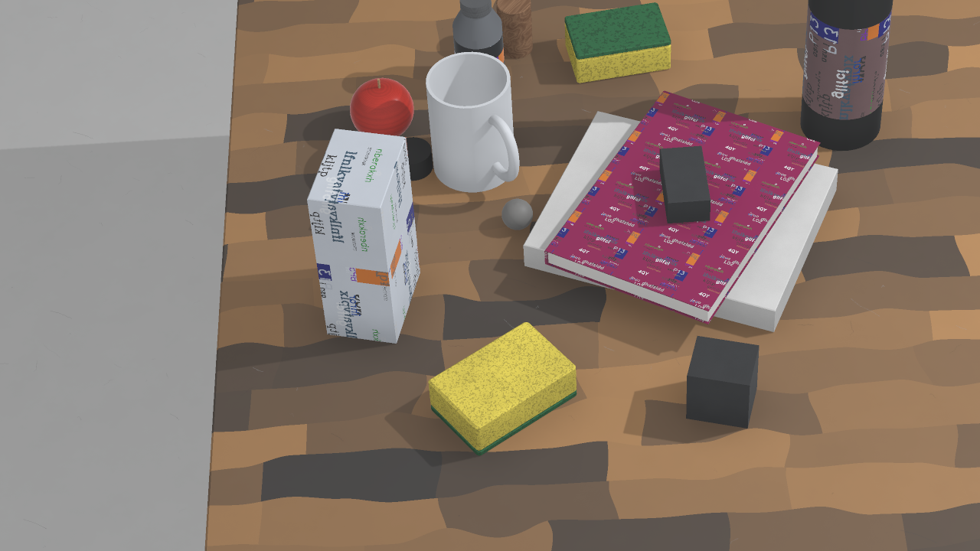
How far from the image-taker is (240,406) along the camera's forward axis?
6.573 ft

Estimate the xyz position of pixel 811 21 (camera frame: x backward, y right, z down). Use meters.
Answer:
(-2.102, 0.292, -0.231)

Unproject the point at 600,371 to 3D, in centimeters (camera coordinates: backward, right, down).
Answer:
(-201.1, 9.6, 8.3)

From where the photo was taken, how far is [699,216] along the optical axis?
2059mm

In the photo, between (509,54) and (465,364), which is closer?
(465,364)

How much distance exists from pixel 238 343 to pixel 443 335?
0.18 metres

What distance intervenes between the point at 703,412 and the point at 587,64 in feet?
1.45

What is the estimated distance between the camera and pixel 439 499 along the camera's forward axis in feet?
6.31

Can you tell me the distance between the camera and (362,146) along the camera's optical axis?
1973 millimetres

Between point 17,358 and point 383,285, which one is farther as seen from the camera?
point 17,358

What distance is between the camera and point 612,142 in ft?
7.11

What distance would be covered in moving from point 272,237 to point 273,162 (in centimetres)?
10.1

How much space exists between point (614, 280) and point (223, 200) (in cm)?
132.9

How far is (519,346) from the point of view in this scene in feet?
6.51

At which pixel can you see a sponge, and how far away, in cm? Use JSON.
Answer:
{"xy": [502, 388], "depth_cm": 195.3}

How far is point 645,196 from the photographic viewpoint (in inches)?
82.30

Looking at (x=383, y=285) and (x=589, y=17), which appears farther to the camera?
(x=589, y=17)

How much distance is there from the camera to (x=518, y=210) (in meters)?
2.11
